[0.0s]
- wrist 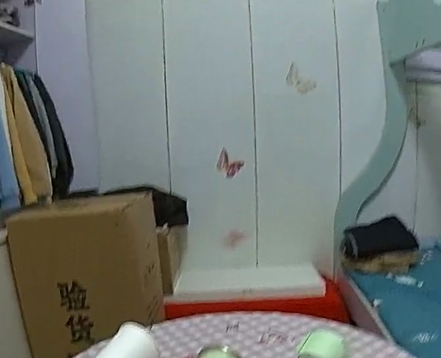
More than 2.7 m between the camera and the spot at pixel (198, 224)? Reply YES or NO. NO
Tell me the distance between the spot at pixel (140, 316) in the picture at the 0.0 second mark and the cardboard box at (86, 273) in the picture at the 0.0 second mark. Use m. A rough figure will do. 0.2
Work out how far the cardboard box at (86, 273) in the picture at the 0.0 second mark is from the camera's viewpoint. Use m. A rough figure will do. 1.2
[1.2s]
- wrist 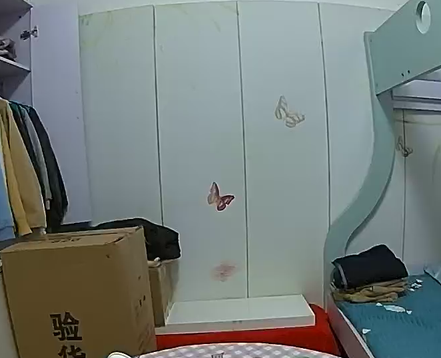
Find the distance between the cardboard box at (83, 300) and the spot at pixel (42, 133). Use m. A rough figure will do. 0.9
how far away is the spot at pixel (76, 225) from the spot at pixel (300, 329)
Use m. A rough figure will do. 1.1
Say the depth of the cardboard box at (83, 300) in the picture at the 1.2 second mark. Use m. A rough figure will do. 1.2
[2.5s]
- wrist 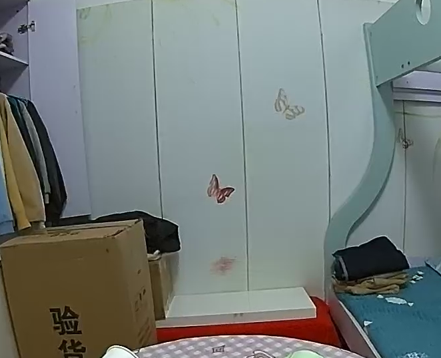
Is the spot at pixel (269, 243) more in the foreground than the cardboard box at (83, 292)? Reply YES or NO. NO
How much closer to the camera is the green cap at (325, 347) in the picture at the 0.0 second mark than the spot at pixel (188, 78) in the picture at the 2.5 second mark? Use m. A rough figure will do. 1.4
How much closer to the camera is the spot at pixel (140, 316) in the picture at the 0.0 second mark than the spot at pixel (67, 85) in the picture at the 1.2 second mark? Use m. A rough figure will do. 0.6
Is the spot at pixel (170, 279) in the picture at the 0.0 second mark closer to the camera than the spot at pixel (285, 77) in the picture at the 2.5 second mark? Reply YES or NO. YES
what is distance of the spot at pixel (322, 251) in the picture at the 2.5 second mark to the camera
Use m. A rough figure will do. 1.9
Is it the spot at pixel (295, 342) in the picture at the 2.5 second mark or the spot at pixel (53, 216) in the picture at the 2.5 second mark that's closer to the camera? spot at pixel (295, 342) in the picture at the 2.5 second mark
